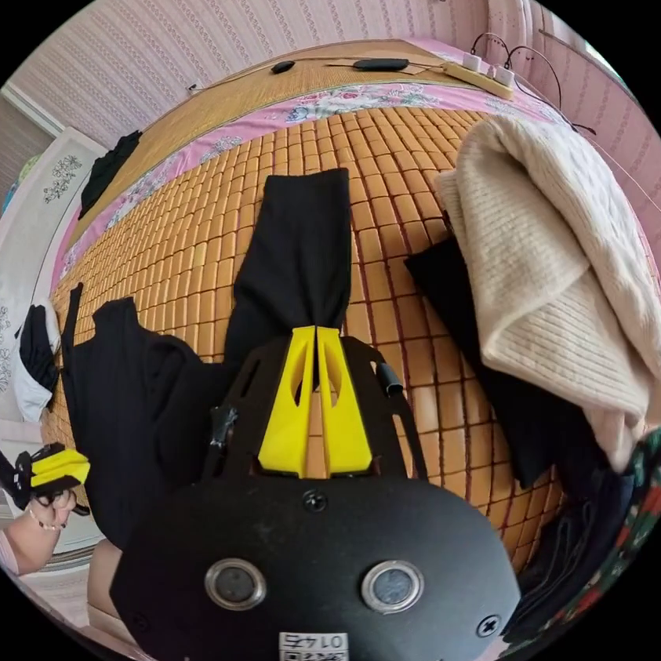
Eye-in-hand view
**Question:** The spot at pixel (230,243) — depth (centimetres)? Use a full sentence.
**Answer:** From the lens, the spot at pixel (230,243) is about 26.5 cm away.

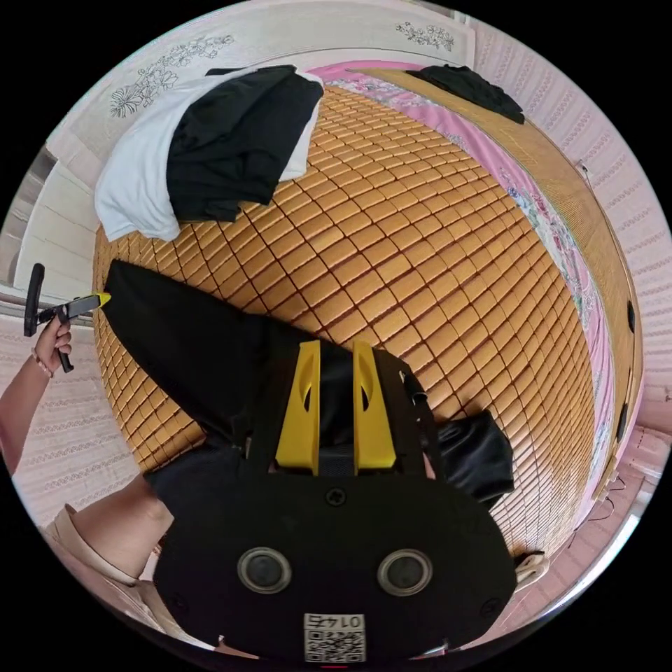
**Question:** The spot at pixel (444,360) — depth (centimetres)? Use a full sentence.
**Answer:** From the lens, the spot at pixel (444,360) is about 25.0 cm away.

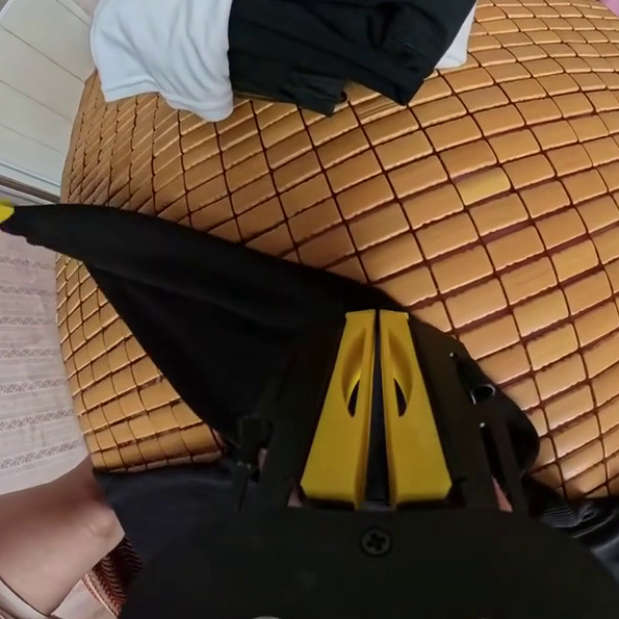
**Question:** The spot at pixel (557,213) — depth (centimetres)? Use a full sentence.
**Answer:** From the lens, the spot at pixel (557,213) is about 18.2 cm away.

